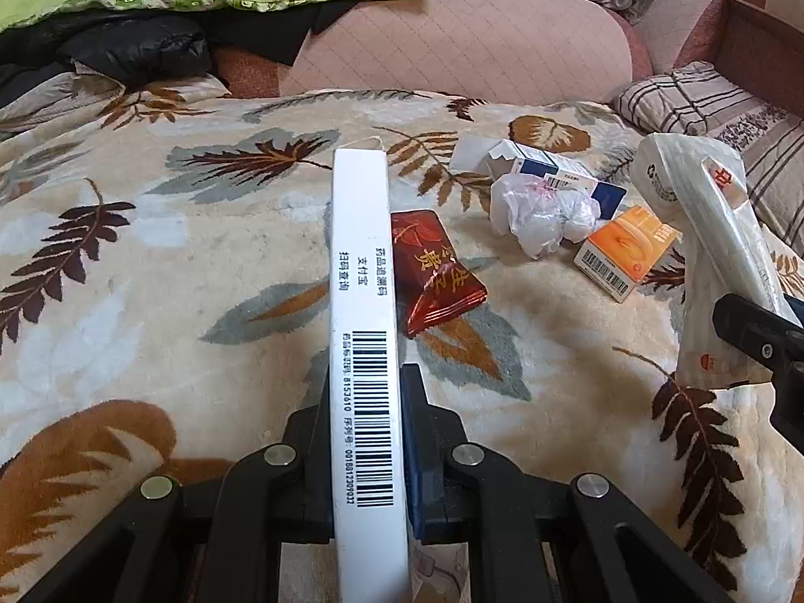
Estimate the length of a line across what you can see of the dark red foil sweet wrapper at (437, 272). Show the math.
Real size ≈ 6.1 cm
Endpoints: (425, 210), (447, 322)
Apparent size = √((447 - 425)² + (322 - 210)²) = 114 px
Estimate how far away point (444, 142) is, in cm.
37.3
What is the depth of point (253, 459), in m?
0.074
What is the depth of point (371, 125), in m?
0.390
